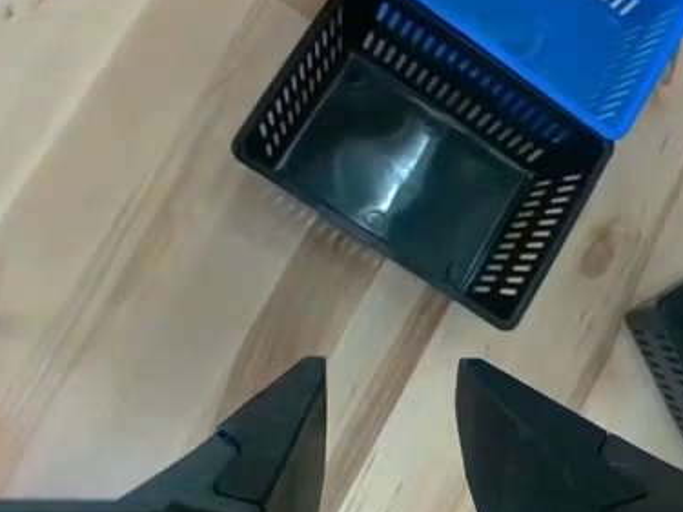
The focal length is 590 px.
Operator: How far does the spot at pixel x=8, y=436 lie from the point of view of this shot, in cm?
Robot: 28.9
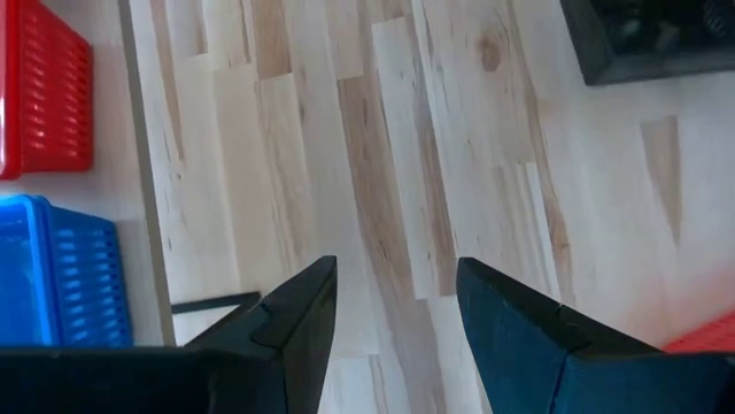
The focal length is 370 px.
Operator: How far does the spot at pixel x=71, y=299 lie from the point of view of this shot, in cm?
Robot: 19.9
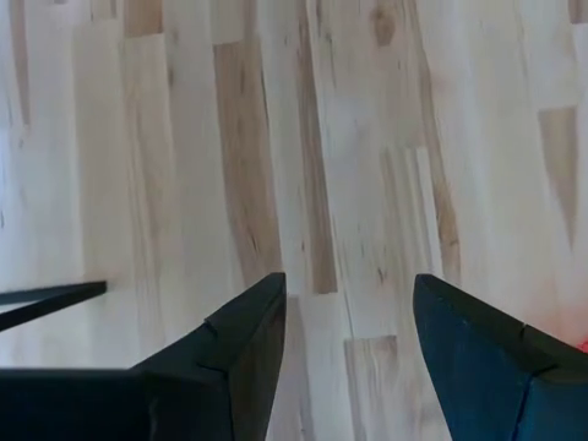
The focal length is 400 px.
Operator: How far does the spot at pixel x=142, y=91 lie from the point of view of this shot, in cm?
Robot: 37.3
